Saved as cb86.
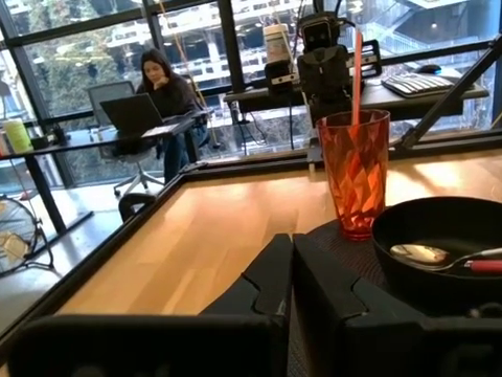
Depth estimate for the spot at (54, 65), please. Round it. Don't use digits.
Three hundred forty-five centimetres.
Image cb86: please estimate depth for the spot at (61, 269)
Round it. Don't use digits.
Two hundred twenty-three centimetres.
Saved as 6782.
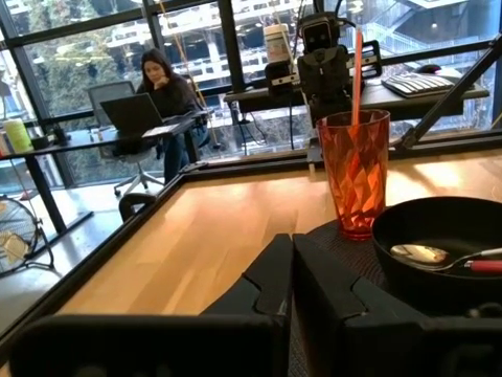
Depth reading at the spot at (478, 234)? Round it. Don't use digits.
Thirty-five centimetres.
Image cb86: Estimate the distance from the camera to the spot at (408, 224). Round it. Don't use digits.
Thirty-eight centimetres.
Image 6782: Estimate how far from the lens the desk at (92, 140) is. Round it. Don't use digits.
Two hundred twenty-three centimetres.
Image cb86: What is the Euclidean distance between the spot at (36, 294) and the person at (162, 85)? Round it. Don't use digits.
One hundred sixty-seven centimetres.
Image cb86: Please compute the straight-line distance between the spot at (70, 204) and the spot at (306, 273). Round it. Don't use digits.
Three hundred seventy-eight centimetres.
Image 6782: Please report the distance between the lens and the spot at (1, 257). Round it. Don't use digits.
Two hundred twenty-three centimetres.
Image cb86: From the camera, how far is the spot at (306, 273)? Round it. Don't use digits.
Eight centimetres.
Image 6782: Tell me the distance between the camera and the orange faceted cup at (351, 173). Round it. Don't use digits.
Forty centimetres.
